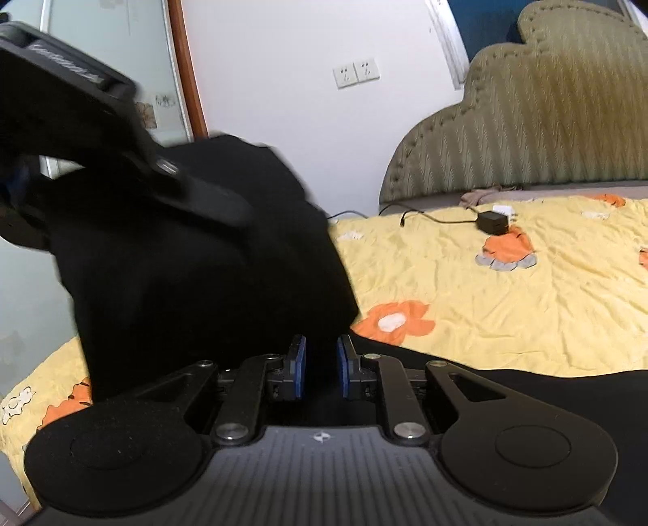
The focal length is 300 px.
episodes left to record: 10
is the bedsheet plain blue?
no, it's yellow with a printed pattern

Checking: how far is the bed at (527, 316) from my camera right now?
About 0.276 meters

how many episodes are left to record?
10 episodes

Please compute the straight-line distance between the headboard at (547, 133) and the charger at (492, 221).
About 0.705 meters

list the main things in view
bed, headboard, black adapter with cable, wall outlets, black cloth, gripper

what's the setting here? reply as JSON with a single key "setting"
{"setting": "bedroom"}

